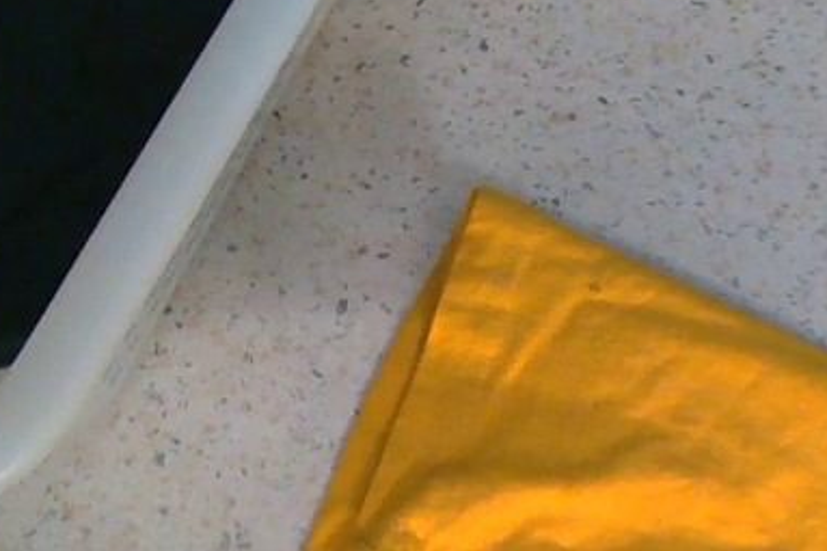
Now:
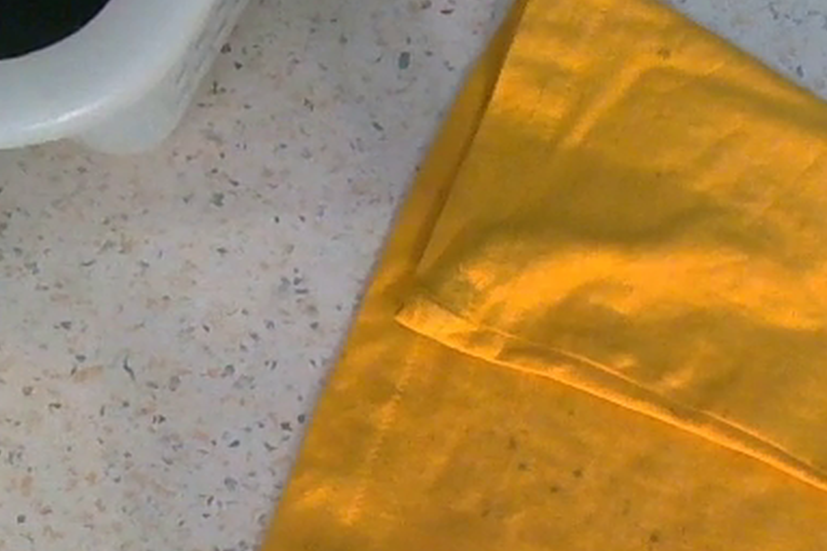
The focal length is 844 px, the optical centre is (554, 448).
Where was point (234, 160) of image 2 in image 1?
[175, 419]
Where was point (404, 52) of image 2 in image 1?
[342, 299]
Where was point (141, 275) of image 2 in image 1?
[83, 541]
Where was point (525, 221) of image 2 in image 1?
[465, 462]
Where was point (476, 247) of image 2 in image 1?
[415, 494]
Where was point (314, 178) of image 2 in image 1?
[254, 430]
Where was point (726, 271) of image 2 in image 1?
[671, 494]
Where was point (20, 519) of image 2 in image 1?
out of view
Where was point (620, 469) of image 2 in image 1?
out of view
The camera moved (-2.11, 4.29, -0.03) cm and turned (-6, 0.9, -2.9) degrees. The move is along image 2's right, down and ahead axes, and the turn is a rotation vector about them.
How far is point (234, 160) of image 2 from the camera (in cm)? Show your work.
In image 1: (175, 419)
Lens distortion: small
With the camera's turn undone = (175, 419) rotated by (6, -0.9, 2.9) degrees = (159, 309)
Shift in y = 309 - 160 = 149 px
Pixels from centre = 309 - 448 = -139 px
Depth = (focal length * move down - pixels from centre * move ahead) / shift = (844 * 4.29 - (-139) * (-0.03)) / 149 = (3620.76 - 4.17) / 149 = 3616.59 / 149 = 24.3 cm
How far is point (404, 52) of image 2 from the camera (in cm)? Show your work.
In image 1: (342, 299)
Lens distortion: small
With the camera's turn undone = (342, 299) rotated by (6, -0.9, 2.9) degrees = (333, 194)
Shift in y = 194 - 52 = 142 px
Pixels from centre = 194 - 448 = -254 px
Depth = (focal length * move down - pixels from centre * move ahead) / shift = (844 * 4.29 - (-254) * (-0.03)) / 142 = (3620.76 - 7.62) / 142 = 3613.14 / 142 = 25.4 cm
